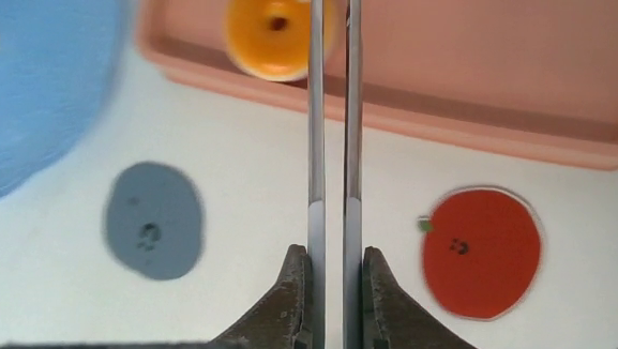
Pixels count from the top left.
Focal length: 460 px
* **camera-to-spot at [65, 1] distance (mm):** 377
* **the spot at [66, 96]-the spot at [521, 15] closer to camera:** spot at [521, 15]
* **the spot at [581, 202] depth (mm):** 281
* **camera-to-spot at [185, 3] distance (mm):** 340
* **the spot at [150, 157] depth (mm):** 360
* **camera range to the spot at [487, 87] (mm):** 286
